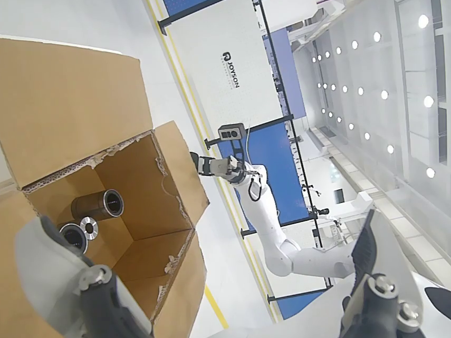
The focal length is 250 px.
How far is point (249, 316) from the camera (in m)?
3.202
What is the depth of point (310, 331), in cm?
51.3
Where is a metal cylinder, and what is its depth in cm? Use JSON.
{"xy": [103, 205], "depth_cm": 41.7}
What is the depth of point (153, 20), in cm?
256.9
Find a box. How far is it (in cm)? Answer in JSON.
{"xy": [70, 116], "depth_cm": 25.8}
